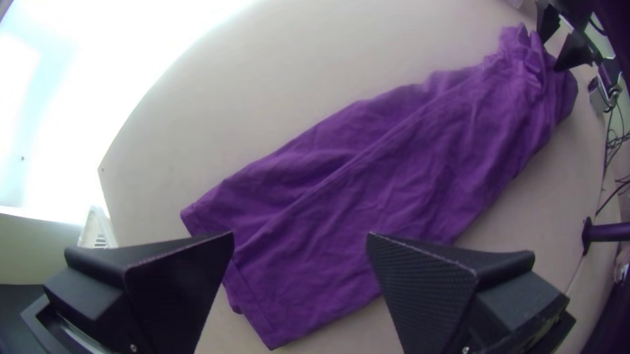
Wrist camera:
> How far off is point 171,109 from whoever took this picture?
305 mm
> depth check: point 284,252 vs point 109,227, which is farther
point 109,227
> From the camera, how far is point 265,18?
296 mm
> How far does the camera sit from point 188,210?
242 mm
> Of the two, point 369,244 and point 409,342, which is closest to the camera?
point 409,342
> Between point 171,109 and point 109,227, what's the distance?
246 mm
